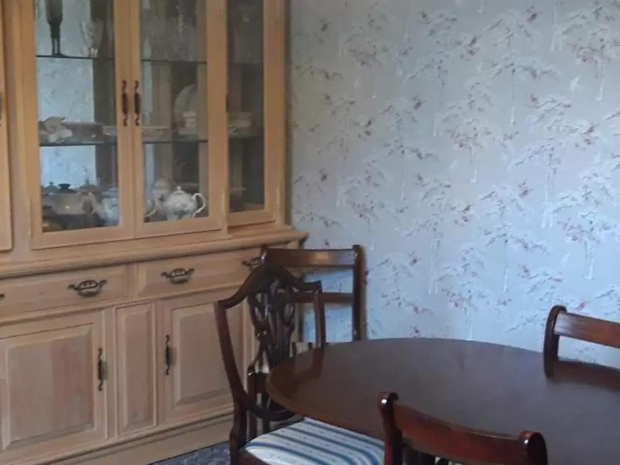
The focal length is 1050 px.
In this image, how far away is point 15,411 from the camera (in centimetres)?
364

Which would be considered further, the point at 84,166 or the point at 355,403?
the point at 84,166

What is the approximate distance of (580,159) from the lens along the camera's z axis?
3624mm

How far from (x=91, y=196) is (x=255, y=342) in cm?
95

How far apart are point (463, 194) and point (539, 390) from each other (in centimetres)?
137

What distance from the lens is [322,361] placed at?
118 inches

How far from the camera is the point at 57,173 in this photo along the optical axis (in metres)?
3.78

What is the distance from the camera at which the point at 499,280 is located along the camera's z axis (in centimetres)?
389

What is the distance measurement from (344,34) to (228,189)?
79 cm

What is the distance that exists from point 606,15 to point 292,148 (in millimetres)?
1542

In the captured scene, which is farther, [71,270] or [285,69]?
[285,69]

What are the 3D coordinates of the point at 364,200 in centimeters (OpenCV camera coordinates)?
(23, -13, 432)

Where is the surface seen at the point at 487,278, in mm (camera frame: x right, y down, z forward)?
(666, 175, 3930)

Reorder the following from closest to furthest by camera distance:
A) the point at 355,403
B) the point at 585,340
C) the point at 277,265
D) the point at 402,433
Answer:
1. the point at 402,433
2. the point at 355,403
3. the point at 585,340
4. the point at 277,265

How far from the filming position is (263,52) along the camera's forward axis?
14.4ft

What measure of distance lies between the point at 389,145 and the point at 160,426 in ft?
4.67

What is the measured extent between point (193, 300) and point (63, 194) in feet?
2.17

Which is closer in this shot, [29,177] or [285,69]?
[29,177]

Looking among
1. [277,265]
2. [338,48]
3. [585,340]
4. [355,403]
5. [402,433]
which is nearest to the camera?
[402,433]

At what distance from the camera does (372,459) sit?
9.58ft

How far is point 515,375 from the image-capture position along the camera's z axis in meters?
2.86

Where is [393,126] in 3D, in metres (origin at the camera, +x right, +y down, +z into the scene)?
(0.33, -0.42, 4.19)

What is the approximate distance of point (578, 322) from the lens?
121 inches
